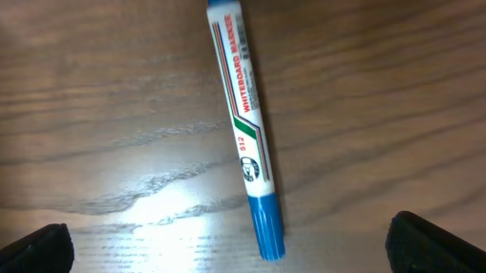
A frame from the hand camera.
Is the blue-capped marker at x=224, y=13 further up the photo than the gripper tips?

Yes.

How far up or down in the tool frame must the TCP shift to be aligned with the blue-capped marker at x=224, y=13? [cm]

Shift 6.2cm up.

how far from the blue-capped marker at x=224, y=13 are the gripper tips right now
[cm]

That's about 9.8cm.

